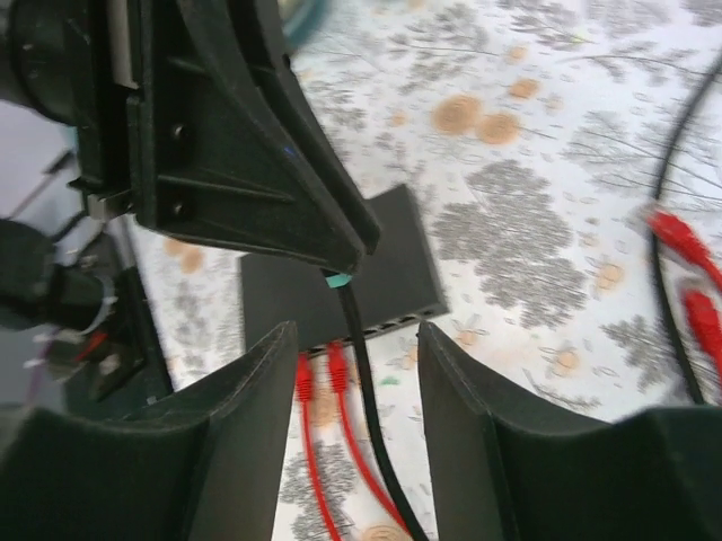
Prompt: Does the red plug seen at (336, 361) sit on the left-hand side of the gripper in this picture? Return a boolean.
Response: True

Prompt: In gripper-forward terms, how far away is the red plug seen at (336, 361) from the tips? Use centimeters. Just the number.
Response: 7.3

